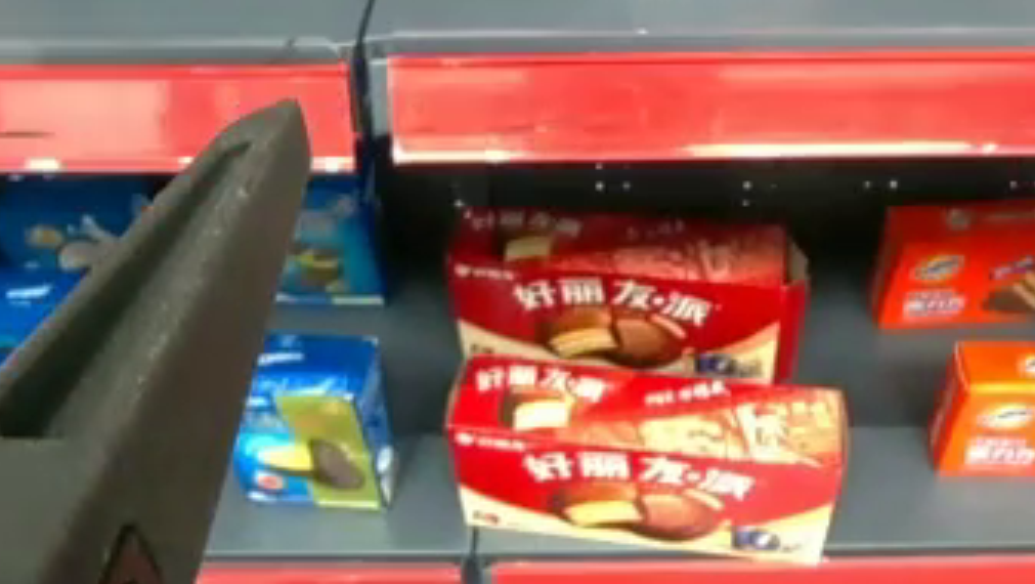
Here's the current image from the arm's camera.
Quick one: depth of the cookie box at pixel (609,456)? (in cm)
60.3 cm
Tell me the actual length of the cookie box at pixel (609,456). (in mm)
239 mm
